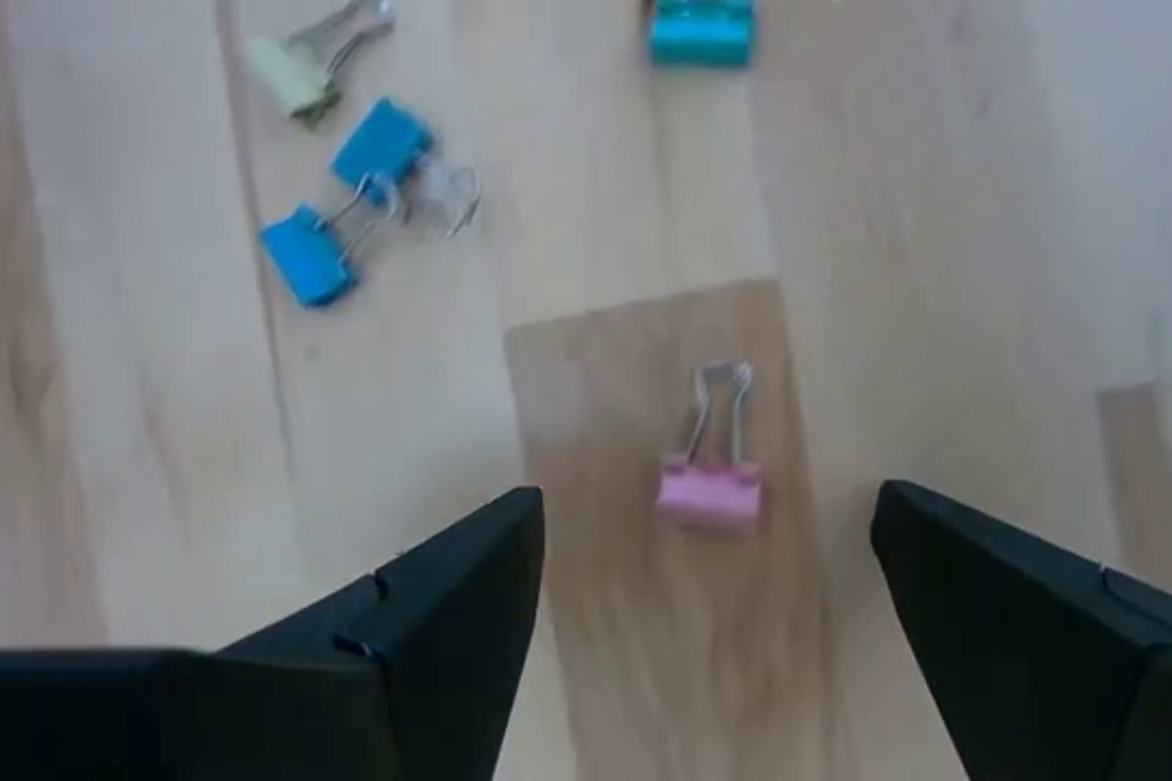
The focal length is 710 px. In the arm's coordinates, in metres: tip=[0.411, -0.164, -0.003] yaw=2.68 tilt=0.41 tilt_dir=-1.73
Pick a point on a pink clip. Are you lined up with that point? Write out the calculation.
Pink clip: at (710, 487)
Where the gripper would land: (716, 519)
Error right in the image ≈ 0.000 m
Error up in the image ≈ 0.005 m
Image right, in the arm's axes = (cos(yaw), sin(yaw)) = (cos(2.68), sin(2.68)) = (-0.895, 0.445)
Image up, in the arm's axes = (-sin(yaw), cos(yaw)) = (-0.445, -0.895)
Move = error right × image right + error up × image up = 0.000 × (-0.895, 0.445) + 0.005 × (-0.445, -0.895) = (-0.002, -0.004) m
Goal = tip + move = (0.411, -0.164) + (-0.002, -0.004) = (0.409, -0.168) m
Length of the move = √((-0.002)² + (-0.004)²) = 0.004 m
Lined up (within 0.02 m)? 0.004 < 0.02, so yes
